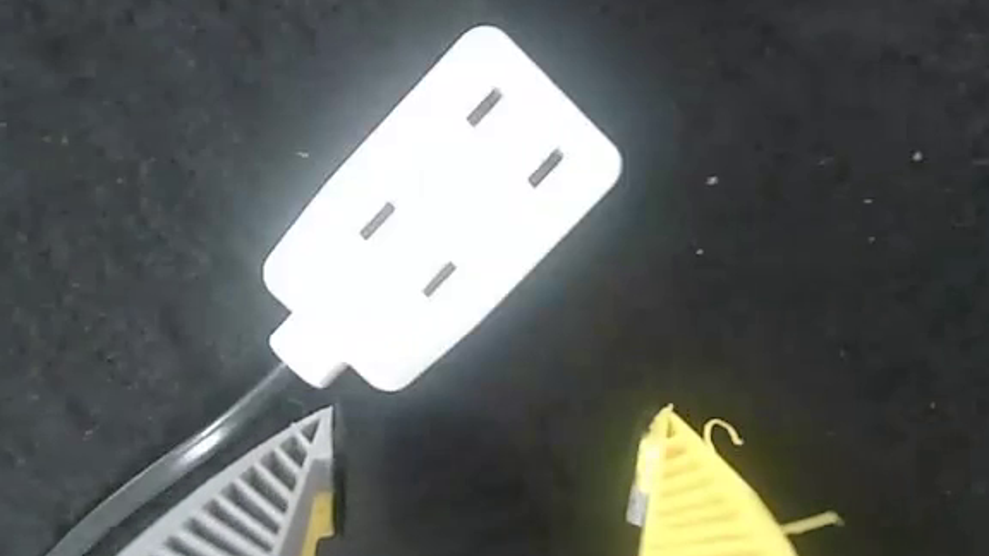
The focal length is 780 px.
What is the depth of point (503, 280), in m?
0.119
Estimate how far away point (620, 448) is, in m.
0.137
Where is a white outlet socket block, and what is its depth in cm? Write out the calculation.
Pixel: (440, 206)
Edges: (289, 368), (557, 90)
Apparent size = sqrt((557 - 289)^2 + (368 - 90)^2) = 386 px
Physical size: about 5.9 cm
Distance = focal length * physical size / apparent size = 780 * 5.9 / 386 = 11.9 cm
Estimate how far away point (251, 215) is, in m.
0.135
